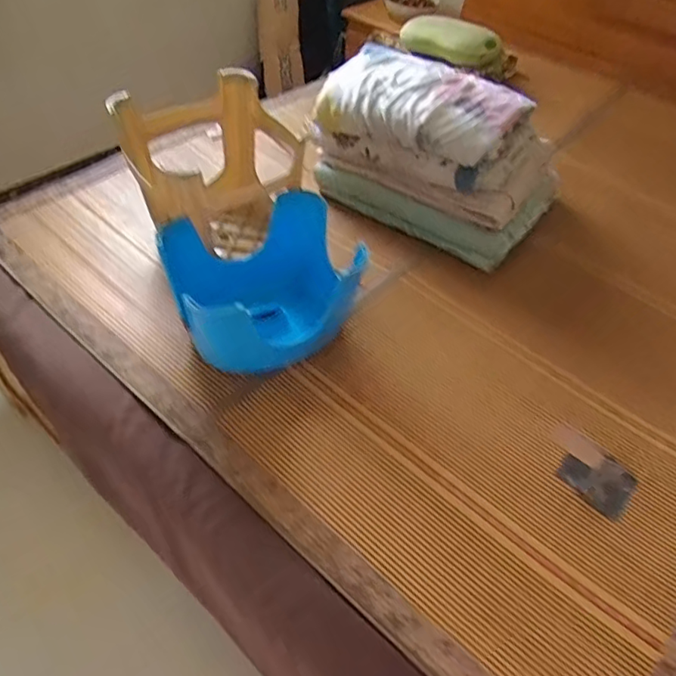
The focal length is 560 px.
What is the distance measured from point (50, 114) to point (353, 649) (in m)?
2.014

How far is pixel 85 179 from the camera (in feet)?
4.306

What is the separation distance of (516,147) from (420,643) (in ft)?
3.027

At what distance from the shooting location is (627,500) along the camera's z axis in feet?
2.844

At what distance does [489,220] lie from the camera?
1.133 m

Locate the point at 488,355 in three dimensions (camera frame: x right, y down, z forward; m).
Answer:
(0.288, 0.034, 1.068)

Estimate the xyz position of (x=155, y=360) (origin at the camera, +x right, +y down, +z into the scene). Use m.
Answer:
(-0.314, 0.038, 0.959)

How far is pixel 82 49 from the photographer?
2.023 metres

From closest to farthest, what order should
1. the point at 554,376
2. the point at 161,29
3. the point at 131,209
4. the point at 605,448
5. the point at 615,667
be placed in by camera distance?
1. the point at 615,667
2. the point at 605,448
3. the point at 554,376
4. the point at 131,209
5. the point at 161,29

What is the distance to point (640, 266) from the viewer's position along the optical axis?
1529 mm

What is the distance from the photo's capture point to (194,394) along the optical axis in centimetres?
92.5

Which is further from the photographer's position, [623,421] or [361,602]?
[623,421]

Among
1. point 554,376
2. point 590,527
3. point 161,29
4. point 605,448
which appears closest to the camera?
point 590,527

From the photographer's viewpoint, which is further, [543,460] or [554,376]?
[554,376]

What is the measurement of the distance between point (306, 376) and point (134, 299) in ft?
1.218

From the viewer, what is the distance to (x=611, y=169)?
1402 millimetres

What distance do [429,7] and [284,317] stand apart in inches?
67.78

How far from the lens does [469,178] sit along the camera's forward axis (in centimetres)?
110.4

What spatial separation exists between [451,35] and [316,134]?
77.5 cm

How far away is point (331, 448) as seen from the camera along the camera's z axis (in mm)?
893

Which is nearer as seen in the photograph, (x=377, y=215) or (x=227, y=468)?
(x=227, y=468)

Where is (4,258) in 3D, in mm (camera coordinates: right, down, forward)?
(-661, -156, 1106)

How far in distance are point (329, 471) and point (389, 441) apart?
0.110m
